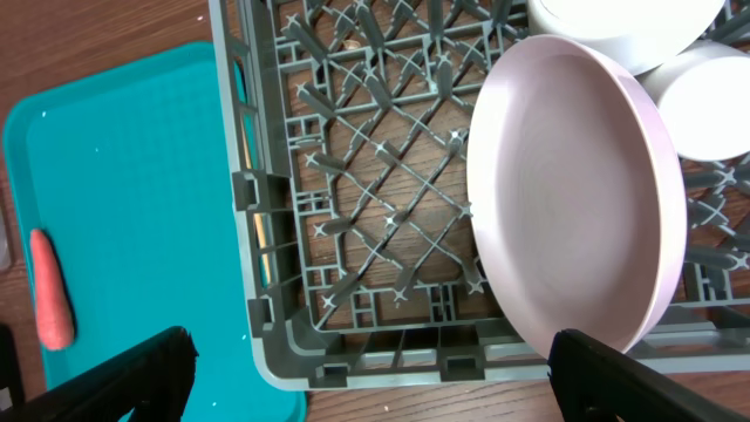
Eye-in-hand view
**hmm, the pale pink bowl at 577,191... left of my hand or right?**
right

